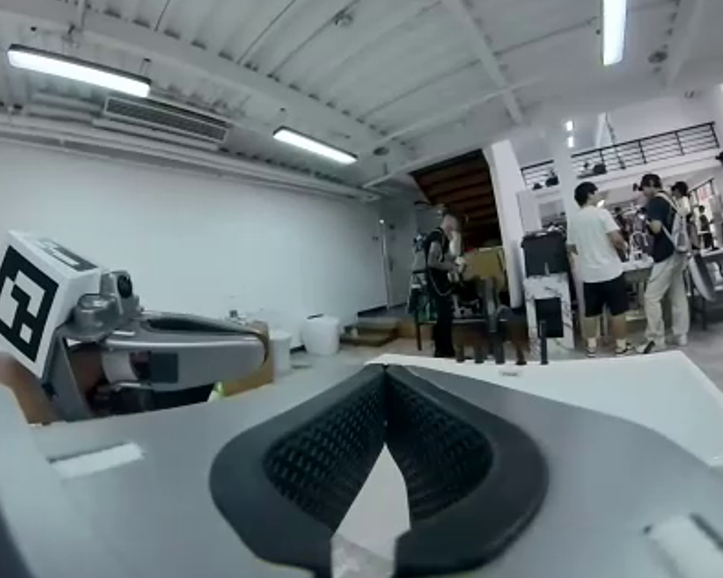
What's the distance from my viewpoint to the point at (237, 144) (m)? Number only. 3.01
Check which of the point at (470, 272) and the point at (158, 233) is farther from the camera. point at (470, 272)
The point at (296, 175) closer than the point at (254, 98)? No.
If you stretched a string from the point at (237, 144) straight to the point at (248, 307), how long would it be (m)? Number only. 2.05
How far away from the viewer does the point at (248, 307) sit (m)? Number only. 3.51
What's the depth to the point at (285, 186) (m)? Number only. 3.85
